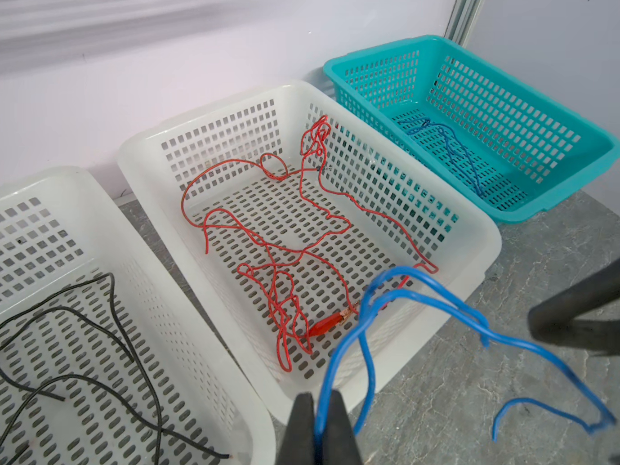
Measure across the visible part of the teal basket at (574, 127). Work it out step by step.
Real size: about 35.6 cm
Opposite edges: (349, 53), (575, 191)
Apparent size = sqrt((575 - 349)^2 + (191 - 53)^2) = 265 px
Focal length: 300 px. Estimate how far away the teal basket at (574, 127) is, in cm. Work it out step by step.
Depth = focal length * real size / apparent size = 300 * 35.6 / 265 = 40.3 cm
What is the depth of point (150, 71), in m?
0.378
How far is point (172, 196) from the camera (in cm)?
39.6
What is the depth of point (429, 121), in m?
0.571
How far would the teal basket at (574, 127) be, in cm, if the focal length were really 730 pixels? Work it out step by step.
Depth = focal length * real size / apparent size = 730 * 35.6 / 265 = 98.1 cm
